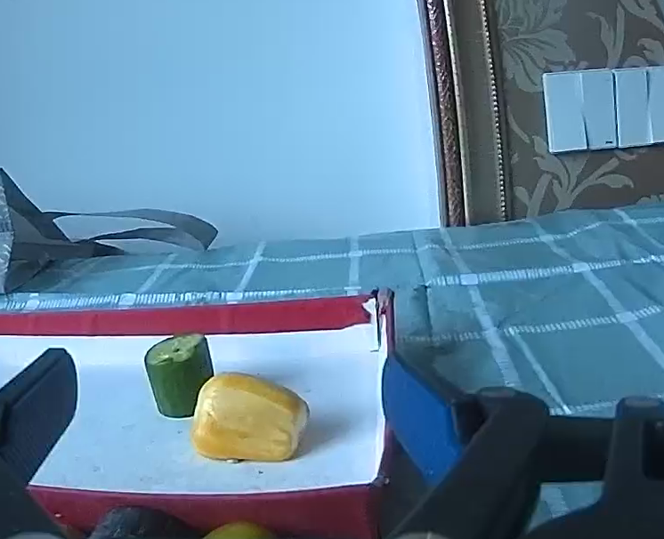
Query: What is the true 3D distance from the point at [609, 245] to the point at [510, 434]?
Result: 0.490 m.
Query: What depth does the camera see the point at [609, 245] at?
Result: 0.527 m.
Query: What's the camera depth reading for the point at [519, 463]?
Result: 0.079 m.
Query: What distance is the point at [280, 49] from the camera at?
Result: 0.760 m.
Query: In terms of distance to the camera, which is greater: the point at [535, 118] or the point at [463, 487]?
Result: The point at [535, 118].
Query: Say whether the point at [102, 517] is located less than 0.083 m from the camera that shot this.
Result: No.
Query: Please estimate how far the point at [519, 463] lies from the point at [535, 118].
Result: 0.686 m.
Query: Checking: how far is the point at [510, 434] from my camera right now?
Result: 0.086 m.
